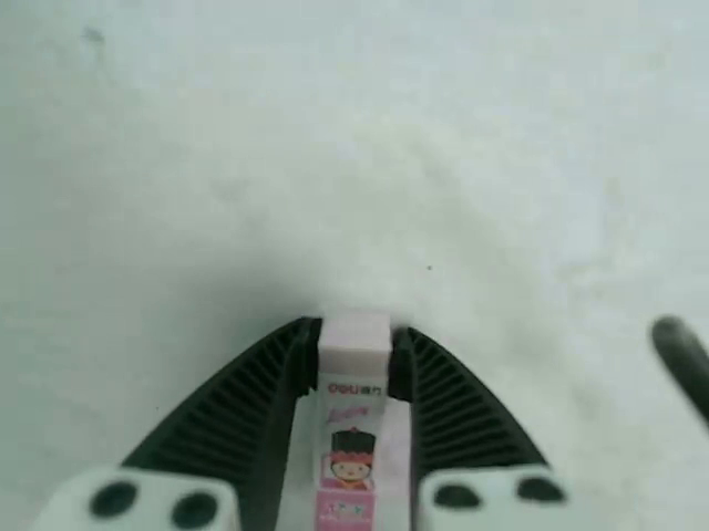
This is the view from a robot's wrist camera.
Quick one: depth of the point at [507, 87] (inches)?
The point at [507, 87] sits about 4.4 in away.
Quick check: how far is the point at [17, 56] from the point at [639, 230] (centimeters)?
15.3 cm
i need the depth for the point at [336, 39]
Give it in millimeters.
Roughly 110 mm from the viewpoint.
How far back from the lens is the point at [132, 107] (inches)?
That's 4.6 in.
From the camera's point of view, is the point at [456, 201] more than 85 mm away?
Yep
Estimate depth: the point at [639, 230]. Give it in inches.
Somewhere near 4.9 in.
